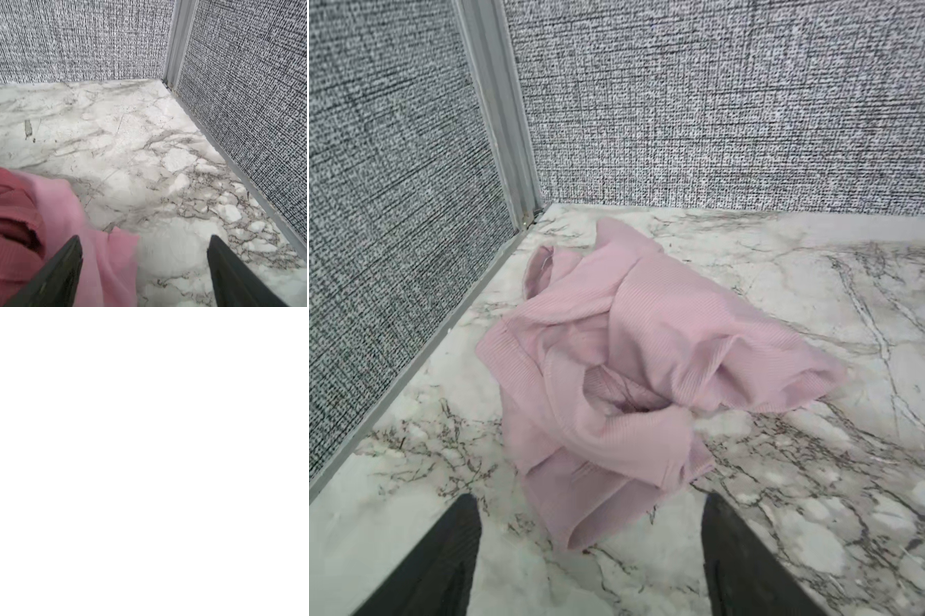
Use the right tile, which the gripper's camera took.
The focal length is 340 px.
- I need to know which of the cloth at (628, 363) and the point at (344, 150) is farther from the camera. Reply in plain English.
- The point at (344, 150), I'd say.
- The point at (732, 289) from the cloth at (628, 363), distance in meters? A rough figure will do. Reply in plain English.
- Estimated: 0.15 meters.
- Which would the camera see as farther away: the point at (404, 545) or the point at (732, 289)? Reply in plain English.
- It's the point at (732, 289).
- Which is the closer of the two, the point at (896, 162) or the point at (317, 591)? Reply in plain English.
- That would be the point at (317, 591).
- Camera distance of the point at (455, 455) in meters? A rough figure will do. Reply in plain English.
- 0.22 meters, roughly.
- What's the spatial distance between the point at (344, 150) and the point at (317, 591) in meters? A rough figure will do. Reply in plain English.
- I get 0.29 meters.
